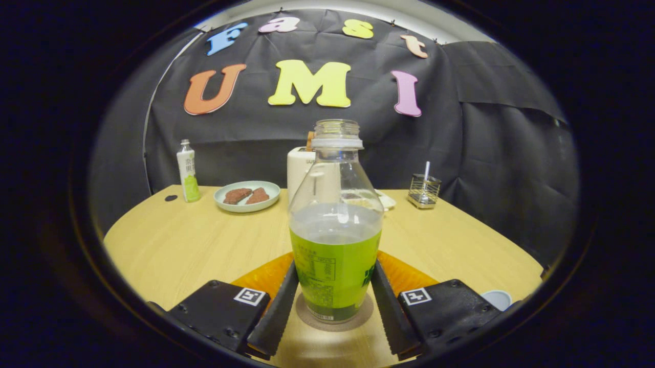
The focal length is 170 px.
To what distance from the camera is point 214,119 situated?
1.659 ft

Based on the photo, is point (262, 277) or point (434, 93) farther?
point (434, 93)

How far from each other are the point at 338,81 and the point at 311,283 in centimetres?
76.1

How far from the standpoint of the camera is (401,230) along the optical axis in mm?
344

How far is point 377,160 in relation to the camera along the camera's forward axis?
0.684m

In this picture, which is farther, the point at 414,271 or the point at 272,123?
the point at 272,123

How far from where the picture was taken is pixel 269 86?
522 mm

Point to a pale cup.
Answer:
(496,298)

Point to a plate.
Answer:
[248,196]

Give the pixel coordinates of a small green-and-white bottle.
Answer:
(187, 171)

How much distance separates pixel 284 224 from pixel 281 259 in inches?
9.15

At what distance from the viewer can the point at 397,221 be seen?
388mm

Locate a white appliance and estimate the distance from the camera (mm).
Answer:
(299, 168), 351 mm

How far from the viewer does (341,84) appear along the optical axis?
0.569 m

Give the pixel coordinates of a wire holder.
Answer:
(423, 189)

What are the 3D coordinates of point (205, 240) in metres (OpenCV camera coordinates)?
(-0.244, 0.119, 0.230)

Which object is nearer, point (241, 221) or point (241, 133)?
point (241, 221)

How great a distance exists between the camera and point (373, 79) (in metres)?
0.576

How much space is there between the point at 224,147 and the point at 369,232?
2.274 ft

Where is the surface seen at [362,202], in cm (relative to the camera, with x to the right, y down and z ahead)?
(1.8, 1.0, 9.5)

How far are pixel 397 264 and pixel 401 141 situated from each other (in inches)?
27.45

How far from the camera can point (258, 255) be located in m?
0.229

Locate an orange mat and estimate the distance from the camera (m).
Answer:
[263,279], 0.088 m
